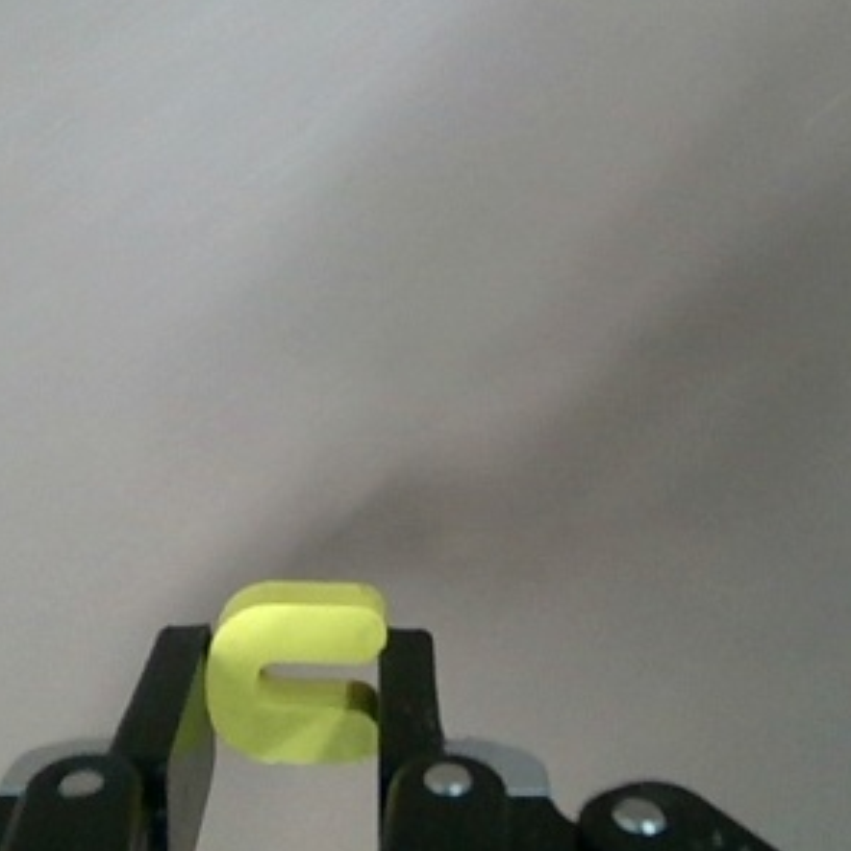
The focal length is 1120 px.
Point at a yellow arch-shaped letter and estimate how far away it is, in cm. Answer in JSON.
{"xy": [287, 627], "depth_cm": 14.6}
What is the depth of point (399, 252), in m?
0.209
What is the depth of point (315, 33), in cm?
20.4
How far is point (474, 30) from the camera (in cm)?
20.2
